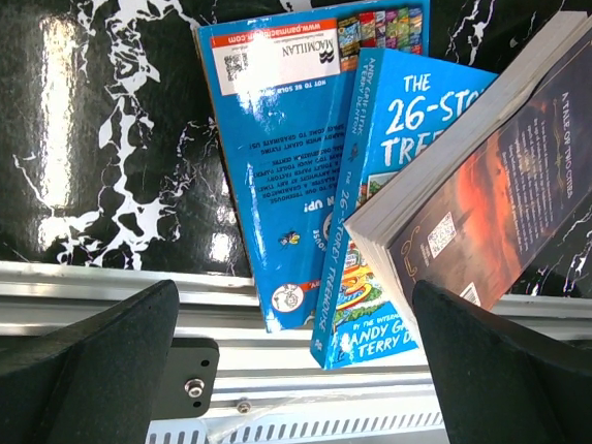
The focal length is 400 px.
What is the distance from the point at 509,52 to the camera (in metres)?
0.28

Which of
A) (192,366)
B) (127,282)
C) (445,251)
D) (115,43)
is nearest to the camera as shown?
(115,43)

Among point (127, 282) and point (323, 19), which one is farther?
point (127, 282)

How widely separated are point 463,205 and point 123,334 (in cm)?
19.4

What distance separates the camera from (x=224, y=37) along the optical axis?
202 mm

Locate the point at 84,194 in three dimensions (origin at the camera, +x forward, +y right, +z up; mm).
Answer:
(233, -121, 16)

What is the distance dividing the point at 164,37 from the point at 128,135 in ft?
0.18

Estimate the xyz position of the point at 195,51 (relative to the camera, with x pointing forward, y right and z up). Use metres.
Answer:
(0.221, -0.054, 0.092)

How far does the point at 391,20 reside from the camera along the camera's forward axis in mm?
222

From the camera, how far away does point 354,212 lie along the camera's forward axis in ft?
0.75

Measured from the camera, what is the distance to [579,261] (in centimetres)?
39.1

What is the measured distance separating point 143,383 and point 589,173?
347mm

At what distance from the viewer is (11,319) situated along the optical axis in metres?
0.25

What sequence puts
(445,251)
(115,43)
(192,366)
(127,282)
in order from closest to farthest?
(115,43), (445,251), (127,282), (192,366)

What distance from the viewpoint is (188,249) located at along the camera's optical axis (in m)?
0.26

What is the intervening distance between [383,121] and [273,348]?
19.7 centimetres

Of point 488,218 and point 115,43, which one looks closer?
point 115,43

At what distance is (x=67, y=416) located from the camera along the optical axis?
0.255 feet

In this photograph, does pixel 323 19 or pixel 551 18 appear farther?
pixel 551 18

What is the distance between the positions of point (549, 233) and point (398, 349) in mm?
150

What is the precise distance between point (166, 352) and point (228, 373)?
0.635ft

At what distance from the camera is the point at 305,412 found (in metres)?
0.35

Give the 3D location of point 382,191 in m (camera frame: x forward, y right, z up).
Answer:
(0.226, 0.049, 0.017)
